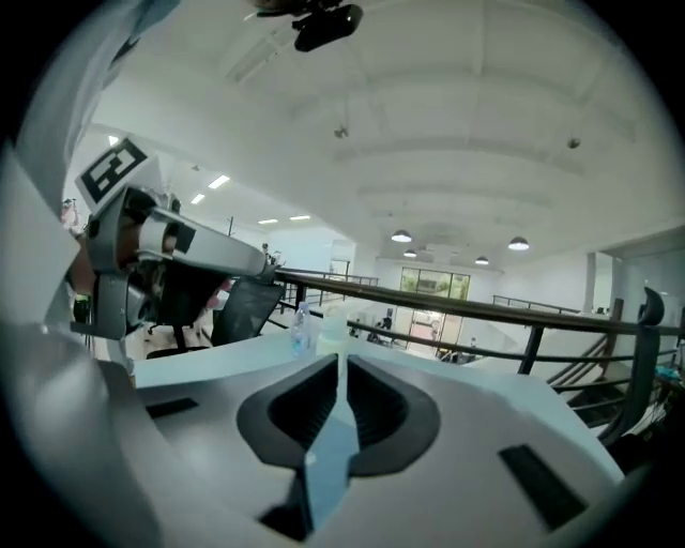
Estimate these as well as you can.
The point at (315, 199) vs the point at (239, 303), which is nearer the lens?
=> point at (239, 303)
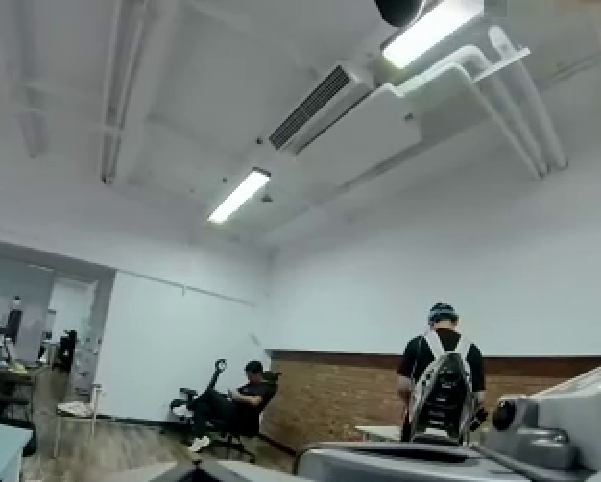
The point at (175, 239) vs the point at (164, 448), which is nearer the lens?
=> point at (164, 448)
